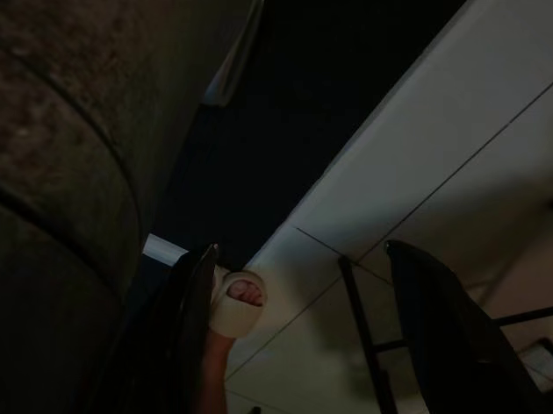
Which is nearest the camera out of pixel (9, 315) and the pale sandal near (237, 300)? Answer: Pixel (9, 315)
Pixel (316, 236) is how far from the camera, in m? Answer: 0.642 m
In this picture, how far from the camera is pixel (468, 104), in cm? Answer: 50.7 cm
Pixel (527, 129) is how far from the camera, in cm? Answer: 54.1 cm
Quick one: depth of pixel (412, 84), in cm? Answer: 48.9 cm
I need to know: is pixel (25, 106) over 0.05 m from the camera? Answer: Yes
